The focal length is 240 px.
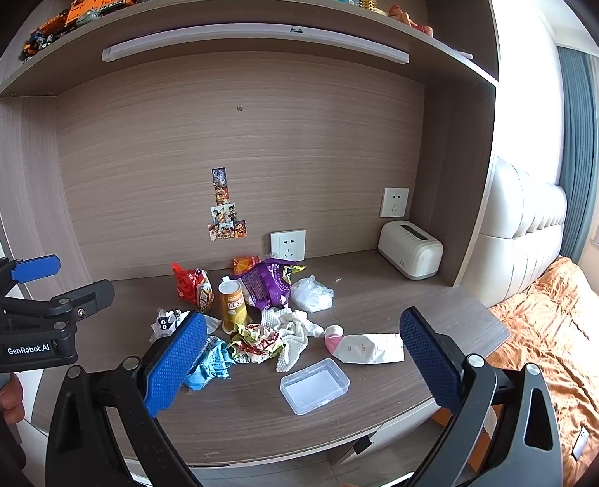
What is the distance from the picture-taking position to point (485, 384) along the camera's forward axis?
1.88 inches

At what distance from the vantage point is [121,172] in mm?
385

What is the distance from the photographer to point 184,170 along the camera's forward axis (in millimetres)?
434

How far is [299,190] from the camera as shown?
1.737 feet

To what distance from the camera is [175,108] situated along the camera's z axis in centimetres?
36.8

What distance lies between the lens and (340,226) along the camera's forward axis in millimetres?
604

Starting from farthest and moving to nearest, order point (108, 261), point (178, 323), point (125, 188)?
point (108, 261) > point (125, 188) > point (178, 323)

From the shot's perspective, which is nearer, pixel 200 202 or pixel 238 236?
pixel 200 202

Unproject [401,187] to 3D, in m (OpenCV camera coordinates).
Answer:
(0.280, -0.154, 0.604)

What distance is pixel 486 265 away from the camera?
0.610 m

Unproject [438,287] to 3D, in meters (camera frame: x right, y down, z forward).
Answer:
(0.347, 0.108, 0.515)

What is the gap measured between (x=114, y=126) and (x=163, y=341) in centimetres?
50.1

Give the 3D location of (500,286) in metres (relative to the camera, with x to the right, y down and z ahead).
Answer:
(0.763, 0.162, 0.654)

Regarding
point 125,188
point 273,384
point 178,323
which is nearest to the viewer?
point 273,384

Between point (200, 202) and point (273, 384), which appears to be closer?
point (273, 384)

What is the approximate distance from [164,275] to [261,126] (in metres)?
0.417

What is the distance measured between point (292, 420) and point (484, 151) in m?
0.606

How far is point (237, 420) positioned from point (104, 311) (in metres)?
0.389

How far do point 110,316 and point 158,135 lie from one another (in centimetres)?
39.3

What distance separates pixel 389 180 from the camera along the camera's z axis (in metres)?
0.583

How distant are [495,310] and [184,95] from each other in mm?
1169

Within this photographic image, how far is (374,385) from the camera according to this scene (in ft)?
0.985

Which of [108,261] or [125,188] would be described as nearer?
[125,188]
